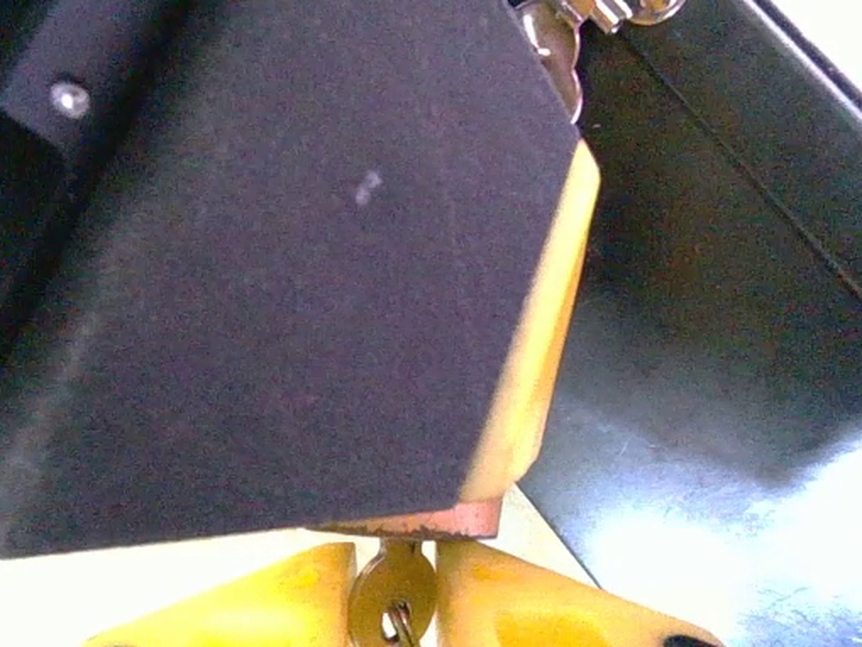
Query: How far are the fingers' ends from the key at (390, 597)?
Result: about 11 mm
